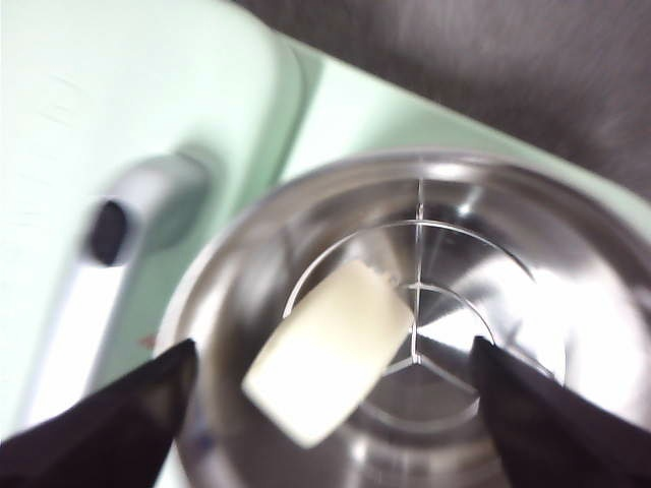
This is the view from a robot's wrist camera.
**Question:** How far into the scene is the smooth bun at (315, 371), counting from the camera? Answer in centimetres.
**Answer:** Approximately 14.7 centimetres.

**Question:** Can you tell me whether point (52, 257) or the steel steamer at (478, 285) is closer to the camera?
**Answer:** The steel steamer at (478, 285).

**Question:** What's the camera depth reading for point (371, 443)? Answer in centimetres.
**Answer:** Approximately 18.7 centimetres.

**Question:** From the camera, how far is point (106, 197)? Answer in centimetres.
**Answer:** Approximately 15.6 centimetres.

